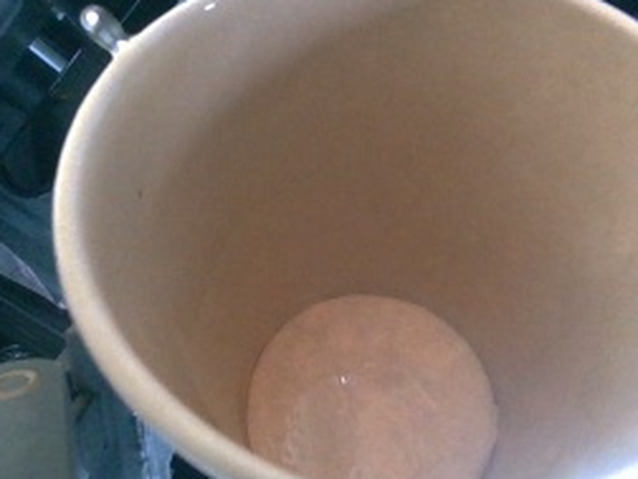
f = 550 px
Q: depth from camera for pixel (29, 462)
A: I'd estimate 54 millimetres.
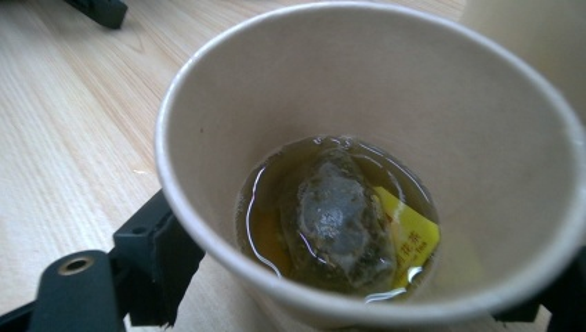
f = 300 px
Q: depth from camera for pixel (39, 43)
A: I'd estimate 215 millimetres.
